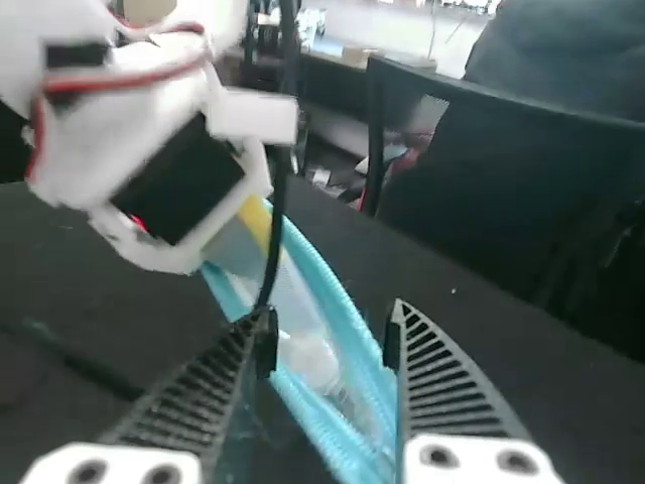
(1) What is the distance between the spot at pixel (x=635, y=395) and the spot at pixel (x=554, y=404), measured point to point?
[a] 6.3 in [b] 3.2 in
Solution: [b]
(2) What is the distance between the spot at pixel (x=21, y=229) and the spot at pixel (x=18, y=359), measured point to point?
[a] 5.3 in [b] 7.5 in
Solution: [b]
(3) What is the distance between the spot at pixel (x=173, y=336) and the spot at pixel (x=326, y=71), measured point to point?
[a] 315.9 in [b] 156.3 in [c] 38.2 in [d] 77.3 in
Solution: [d]
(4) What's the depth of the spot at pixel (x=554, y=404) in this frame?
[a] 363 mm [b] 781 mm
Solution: [a]
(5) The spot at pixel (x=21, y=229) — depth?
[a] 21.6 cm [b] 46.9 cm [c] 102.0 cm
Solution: [b]
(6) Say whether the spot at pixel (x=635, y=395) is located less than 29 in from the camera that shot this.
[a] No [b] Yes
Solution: [b]
